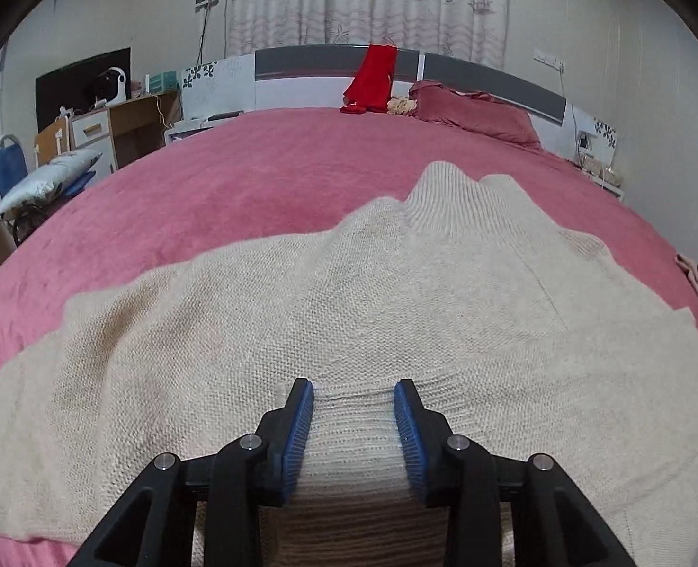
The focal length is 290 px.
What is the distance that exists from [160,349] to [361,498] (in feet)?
0.38

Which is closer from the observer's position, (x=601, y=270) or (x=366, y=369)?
(x=366, y=369)

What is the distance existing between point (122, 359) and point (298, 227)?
0.530ft

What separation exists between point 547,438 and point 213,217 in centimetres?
29.6

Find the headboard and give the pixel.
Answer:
(491, 76)

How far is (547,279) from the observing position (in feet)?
0.64

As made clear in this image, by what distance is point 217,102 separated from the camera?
155.7 centimetres

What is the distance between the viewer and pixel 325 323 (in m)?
0.15

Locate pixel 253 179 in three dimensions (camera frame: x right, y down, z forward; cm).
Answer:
(-11.8, -13.2, 33.6)

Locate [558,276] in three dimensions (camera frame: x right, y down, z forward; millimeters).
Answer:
(176, -11, 201)

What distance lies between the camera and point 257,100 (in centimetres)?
154.4

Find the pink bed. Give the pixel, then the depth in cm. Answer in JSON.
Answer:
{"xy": [245, 178], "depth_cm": 34.0}

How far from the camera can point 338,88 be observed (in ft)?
4.81

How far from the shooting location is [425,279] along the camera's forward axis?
0.18 m

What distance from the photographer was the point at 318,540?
68mm

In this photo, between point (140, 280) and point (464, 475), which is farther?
point (140, 280)

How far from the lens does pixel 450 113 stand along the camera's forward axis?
129.1cm

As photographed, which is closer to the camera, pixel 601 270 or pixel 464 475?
pixel 464 475

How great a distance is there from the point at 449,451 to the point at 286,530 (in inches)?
2.43
